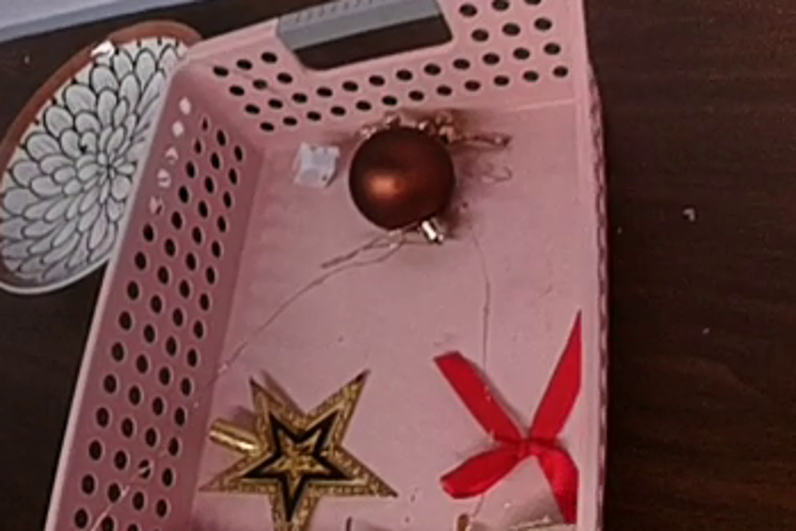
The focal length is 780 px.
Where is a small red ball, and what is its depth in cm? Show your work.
Position in the image: (400, 178)
Edge pixels: (348, 164), (455, 186)
Size in the image = sqrt((455 - 348)**2 + (186 - 164)**2) = 109 px
True size ~ 4.9 cm
Depth = focal length * true size / size in the image = 780 * 4.9 / 109 = 35.1 cm
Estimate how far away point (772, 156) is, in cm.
30.0
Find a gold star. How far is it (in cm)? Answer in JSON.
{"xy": [293, 463], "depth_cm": 34.3}
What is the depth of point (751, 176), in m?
0.301
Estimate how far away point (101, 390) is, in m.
0.320
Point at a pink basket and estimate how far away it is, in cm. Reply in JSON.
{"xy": [147, 377], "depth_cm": 34.4}
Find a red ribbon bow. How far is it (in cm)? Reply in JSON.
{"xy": [514, 429], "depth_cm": 29.9}
